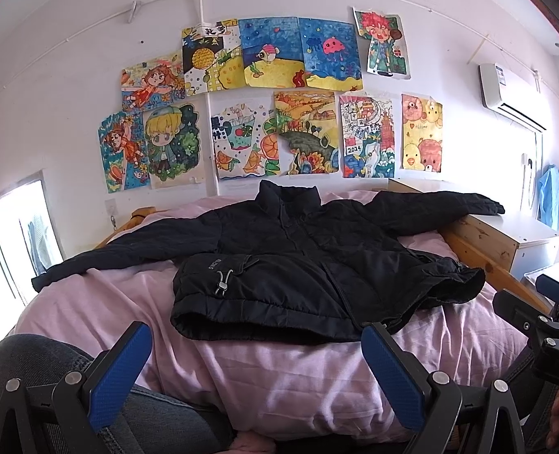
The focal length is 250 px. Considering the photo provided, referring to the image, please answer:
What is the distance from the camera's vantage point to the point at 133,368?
7.9 centimetres

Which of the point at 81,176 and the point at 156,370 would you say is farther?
the point at 81,176

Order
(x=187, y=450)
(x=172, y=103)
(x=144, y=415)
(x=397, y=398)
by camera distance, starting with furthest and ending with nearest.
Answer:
(x=172, y=103) > (x=187, y=450) > (x=144, y=415) > (x=397, y=398)

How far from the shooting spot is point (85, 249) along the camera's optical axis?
1056 millimetres

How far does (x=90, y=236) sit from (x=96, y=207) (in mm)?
168

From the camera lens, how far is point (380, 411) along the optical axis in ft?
0.67

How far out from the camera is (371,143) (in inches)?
40.03

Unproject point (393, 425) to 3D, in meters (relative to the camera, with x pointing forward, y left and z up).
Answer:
(0.202, -0.141, -0.223)

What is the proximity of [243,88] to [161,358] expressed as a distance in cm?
98.1

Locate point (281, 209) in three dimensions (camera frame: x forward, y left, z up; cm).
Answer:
(79.1, -0.7, 5.5)

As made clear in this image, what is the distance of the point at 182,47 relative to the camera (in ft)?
2.66

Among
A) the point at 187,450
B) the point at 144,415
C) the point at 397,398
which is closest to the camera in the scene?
the point at 397,398

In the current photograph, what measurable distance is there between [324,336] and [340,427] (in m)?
0.11

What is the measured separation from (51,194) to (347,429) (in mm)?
1540

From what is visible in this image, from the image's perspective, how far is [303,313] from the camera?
0.27m

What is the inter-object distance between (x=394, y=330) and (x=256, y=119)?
0.92 meters

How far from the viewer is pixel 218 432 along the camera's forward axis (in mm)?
212

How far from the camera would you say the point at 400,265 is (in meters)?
0.39

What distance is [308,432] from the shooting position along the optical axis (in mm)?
207

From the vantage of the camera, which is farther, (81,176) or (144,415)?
(81,176)

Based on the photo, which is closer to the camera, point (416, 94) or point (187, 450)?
point (187, 450)

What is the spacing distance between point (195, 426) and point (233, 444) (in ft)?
0.23

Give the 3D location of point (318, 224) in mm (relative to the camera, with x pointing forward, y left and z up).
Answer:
(729, -112, 9)
